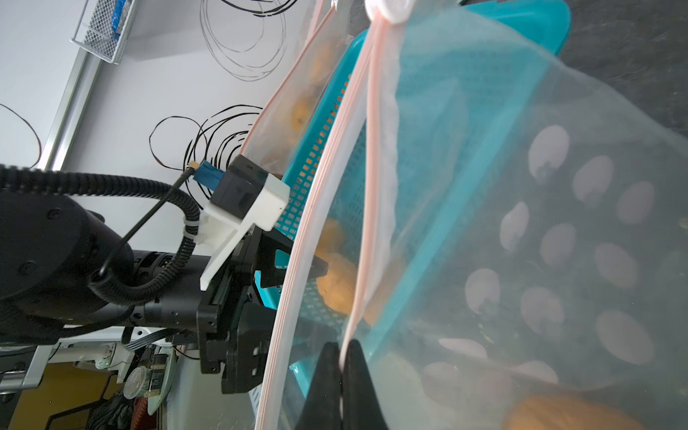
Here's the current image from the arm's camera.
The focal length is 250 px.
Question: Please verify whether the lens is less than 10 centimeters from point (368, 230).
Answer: yes

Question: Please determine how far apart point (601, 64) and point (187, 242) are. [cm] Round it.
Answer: 38

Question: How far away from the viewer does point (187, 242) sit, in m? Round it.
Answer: 0.18

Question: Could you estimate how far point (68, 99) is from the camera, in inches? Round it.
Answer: 17

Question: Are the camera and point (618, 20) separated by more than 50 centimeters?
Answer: no

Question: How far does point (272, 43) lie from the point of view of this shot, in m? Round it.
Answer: 0.60

